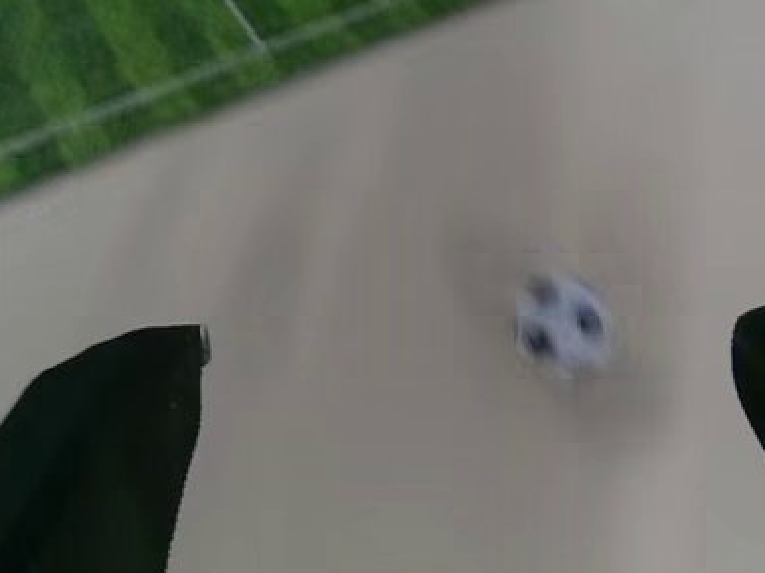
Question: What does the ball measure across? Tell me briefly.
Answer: roughly 22 millimetres

